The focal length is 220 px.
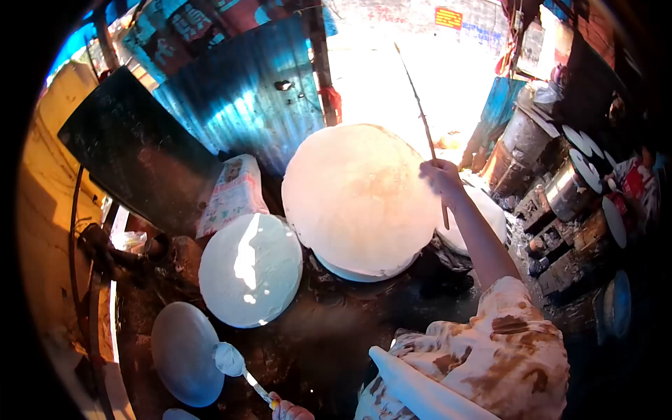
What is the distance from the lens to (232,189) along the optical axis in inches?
37.81

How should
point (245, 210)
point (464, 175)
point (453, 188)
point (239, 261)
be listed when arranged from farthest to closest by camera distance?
point (464, 175)
point (245, 210)
point (239, 261)
point (453, 188)

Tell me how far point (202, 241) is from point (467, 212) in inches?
41.03

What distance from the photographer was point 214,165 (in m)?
0.953

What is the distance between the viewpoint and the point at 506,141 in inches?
47.53

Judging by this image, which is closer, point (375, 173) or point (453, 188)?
point (453, 188)

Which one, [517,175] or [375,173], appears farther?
[517,175]

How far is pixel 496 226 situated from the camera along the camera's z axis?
735 mm

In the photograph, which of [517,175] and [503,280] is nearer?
[503,280]

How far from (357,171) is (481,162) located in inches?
72.16

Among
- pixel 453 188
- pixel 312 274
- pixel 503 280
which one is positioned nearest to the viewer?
pixel 503 280

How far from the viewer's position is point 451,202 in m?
0.389

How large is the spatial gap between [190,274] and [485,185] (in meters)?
2.233

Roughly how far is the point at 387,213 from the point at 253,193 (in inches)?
29.15

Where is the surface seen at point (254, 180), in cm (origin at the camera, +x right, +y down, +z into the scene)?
(-47.9, -19.6, 105.9)

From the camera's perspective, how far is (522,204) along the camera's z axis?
1315 mm

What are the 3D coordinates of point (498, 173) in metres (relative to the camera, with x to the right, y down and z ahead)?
(1.301, -0.365, 1.449)

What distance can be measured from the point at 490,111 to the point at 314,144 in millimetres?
1579

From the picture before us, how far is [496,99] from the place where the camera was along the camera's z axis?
1123 millimetres

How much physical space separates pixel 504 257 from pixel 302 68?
99.5 cm

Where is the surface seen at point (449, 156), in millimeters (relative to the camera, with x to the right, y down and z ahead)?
(1192, -695, 2181)

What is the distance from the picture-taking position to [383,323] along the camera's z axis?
1175mm

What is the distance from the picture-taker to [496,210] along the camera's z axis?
2.557 ft
